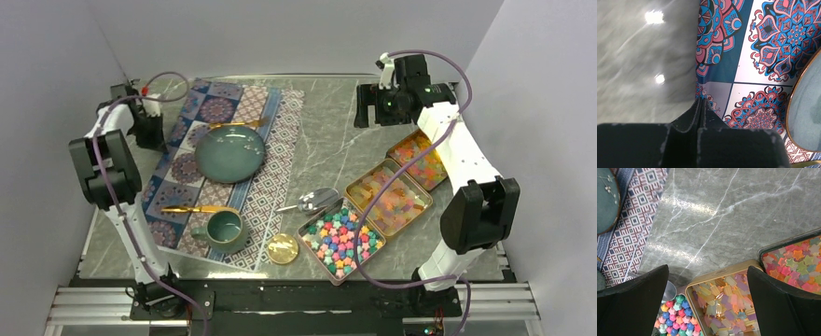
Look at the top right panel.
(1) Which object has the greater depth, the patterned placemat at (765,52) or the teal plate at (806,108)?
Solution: The teal plate, I'd say.
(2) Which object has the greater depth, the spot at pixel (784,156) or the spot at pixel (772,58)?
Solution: The spot at pixel (772,58), I'd say.
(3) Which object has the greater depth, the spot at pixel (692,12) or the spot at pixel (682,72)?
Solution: The spot at pixel (682,72), I'd say.
